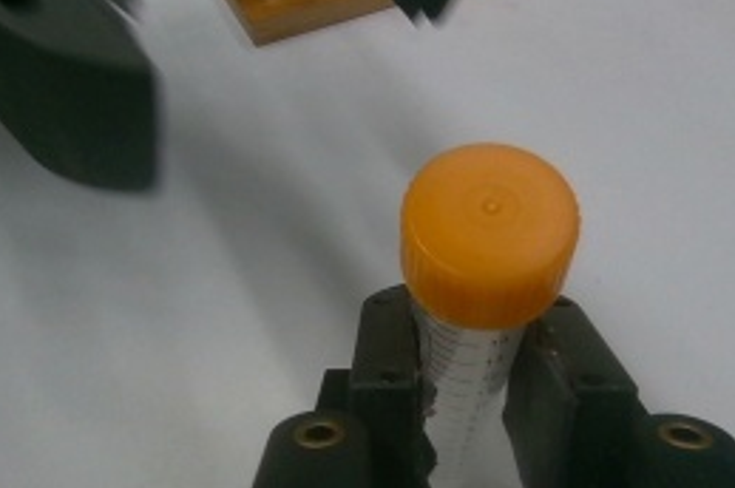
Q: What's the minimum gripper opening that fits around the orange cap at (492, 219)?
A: 16 millimeters.
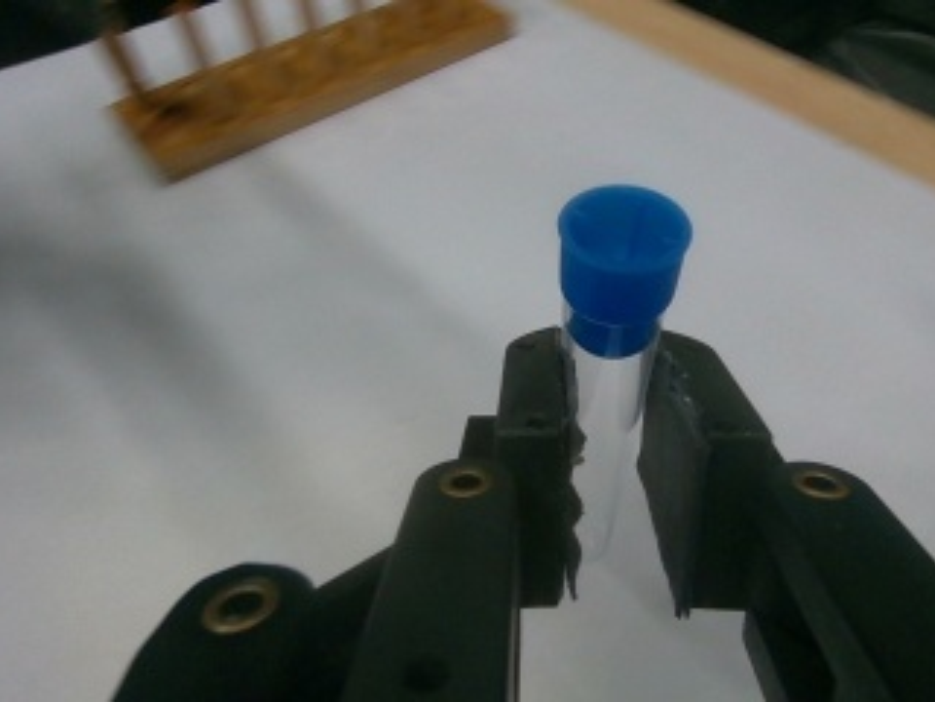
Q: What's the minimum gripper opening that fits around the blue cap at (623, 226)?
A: 12 millimeters.
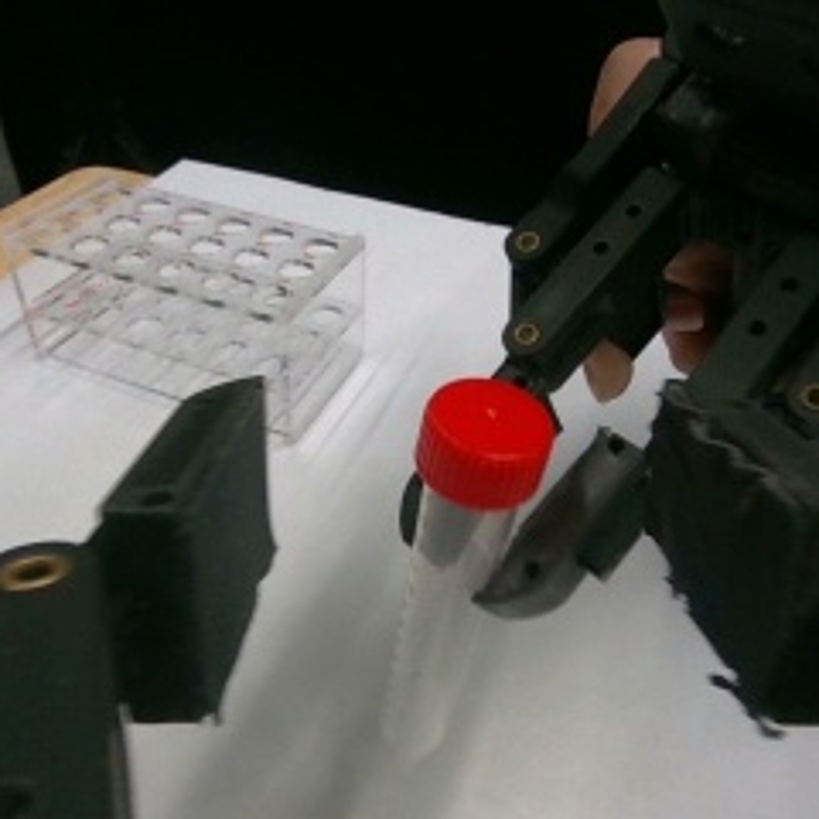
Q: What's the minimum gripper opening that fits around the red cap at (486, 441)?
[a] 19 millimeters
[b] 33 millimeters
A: a
